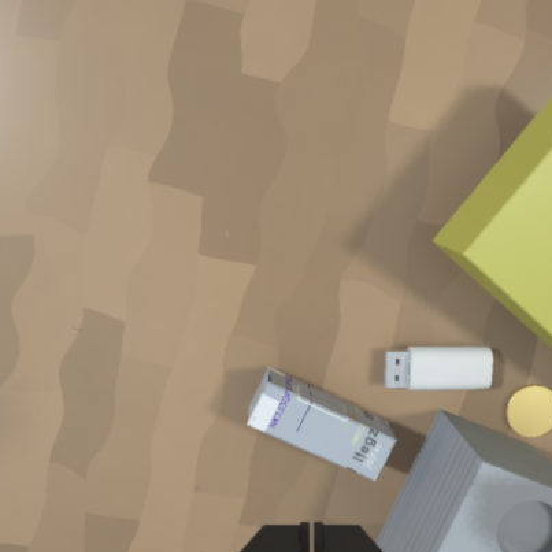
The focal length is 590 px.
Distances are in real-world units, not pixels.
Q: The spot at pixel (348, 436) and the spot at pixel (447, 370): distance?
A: 4.5 cm
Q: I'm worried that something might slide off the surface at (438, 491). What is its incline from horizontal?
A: 90 degrees
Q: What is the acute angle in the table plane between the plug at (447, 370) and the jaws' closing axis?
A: 0 degrees
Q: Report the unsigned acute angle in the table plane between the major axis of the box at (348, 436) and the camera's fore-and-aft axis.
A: 62 degrees
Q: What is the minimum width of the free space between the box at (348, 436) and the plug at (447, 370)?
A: 1.3 cm
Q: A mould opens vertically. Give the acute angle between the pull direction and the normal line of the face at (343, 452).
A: 0 degrees
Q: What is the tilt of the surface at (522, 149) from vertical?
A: 11 degrees
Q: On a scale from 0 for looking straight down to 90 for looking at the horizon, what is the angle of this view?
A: 7 degrees
